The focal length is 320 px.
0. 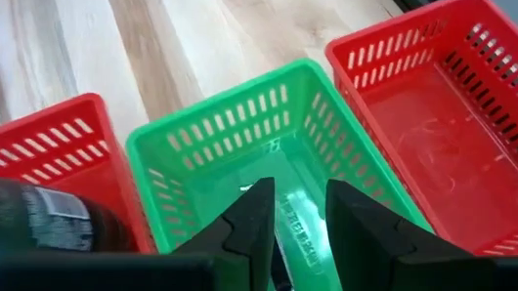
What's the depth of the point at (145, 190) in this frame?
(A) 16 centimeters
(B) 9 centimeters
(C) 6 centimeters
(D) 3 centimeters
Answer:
(A)
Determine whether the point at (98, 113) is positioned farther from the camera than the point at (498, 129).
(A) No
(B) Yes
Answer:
(A)
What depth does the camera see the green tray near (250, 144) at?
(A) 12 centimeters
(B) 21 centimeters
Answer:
(B)
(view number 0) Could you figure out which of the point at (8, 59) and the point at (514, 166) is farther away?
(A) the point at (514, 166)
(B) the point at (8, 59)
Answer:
(B)
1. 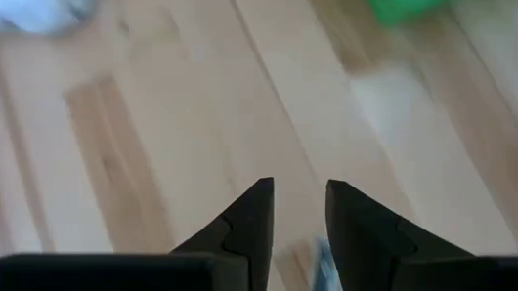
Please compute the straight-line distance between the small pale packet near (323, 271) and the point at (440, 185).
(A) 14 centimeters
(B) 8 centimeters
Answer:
(B)
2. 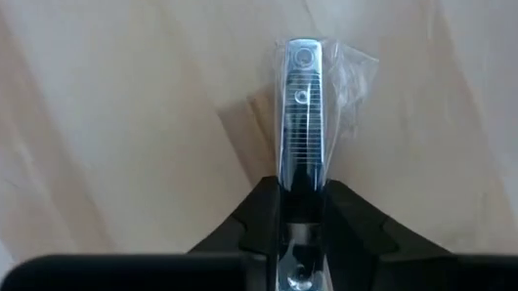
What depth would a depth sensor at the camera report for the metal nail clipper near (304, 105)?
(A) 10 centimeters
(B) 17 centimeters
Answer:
(A)
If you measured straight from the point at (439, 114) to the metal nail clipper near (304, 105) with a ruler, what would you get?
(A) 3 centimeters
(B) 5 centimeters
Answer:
(B)
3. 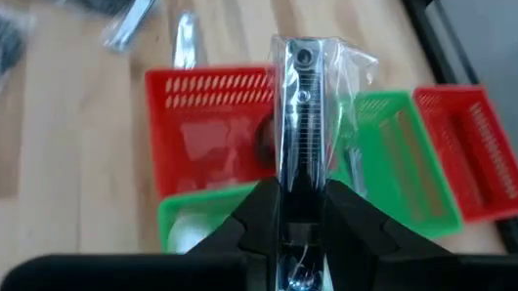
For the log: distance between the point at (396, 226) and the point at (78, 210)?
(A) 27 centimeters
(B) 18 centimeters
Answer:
(A)
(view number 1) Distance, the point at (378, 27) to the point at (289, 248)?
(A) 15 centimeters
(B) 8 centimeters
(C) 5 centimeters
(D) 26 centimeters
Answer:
(A)
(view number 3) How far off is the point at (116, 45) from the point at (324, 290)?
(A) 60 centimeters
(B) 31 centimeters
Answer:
(B)
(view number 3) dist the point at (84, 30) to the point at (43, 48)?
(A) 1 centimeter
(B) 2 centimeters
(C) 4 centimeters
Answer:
(C)
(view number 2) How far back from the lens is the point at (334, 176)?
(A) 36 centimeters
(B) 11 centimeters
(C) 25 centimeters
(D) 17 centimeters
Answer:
(B)
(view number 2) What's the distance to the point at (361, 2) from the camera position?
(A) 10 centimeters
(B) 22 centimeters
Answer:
(A)
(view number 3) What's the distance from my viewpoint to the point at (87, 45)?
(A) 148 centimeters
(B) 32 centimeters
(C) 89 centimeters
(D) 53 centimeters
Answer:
(B)
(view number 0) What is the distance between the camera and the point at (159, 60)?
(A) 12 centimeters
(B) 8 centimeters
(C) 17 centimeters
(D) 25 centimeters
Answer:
(D)
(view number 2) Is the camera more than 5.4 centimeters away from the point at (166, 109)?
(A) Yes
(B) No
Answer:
(A)
